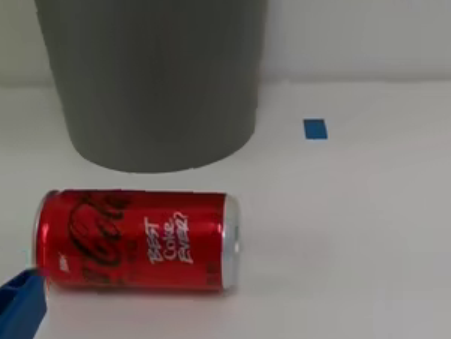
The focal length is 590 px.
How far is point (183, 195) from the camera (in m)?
0.33
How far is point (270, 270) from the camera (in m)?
0.34
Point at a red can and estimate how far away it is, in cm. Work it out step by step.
Location: (135, 240)
Edge pixels: (33, 239), (237, 244)
Size in pixels = sqrt((237 - 33)^2 + (244 - 239)^2) = 204 px
Physical size ≈ 10.6 cm
Depth = focal length * physical size / size in pixels = 590 * 10.6 / 204 = 30.7 cm
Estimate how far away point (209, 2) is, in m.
0.39
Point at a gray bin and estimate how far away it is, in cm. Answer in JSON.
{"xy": [144, 2], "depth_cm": 37.8}
